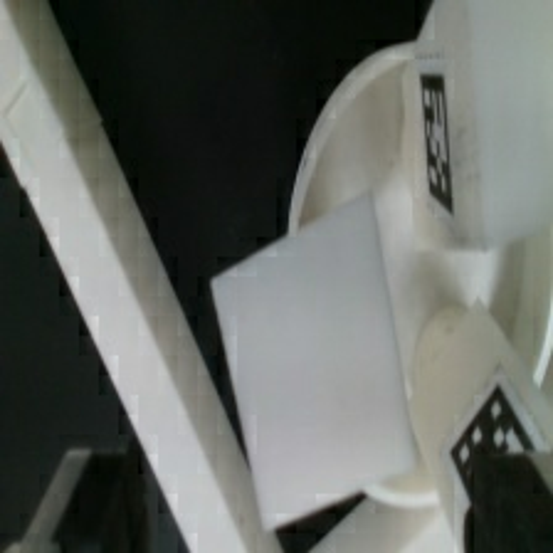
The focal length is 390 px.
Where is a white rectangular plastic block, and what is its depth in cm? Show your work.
Position in the image: (307, 319)
Edge pixels: (232, 380), (396, 345)
Span in the image = √((396 - 232)² + (380 - 345)²) = 168 px
True span ≈ 3.5 cm
Depth = focal length · true span / span in the image = 390 · 3.5 / 168 = 8.1 cm
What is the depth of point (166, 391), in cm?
15.5
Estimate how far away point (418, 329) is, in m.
0.170
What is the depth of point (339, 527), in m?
0.195
